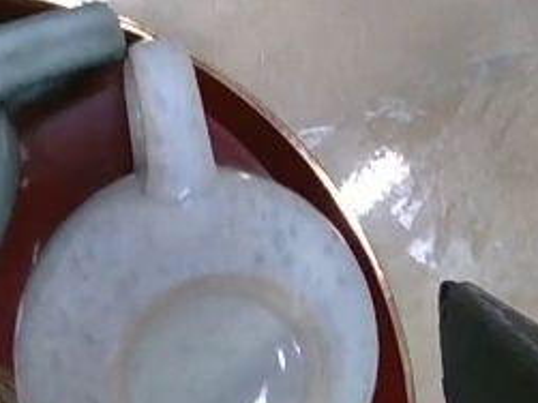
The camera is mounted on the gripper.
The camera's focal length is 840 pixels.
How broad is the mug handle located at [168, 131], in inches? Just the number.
0.8

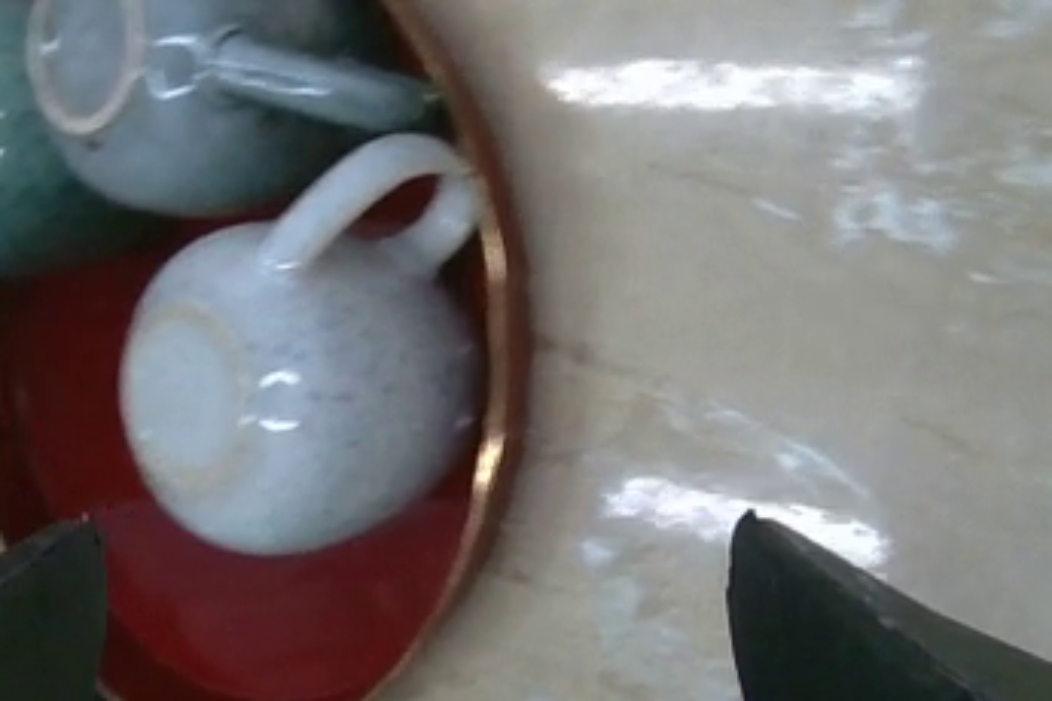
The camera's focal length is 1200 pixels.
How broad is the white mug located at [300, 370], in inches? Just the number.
4.0

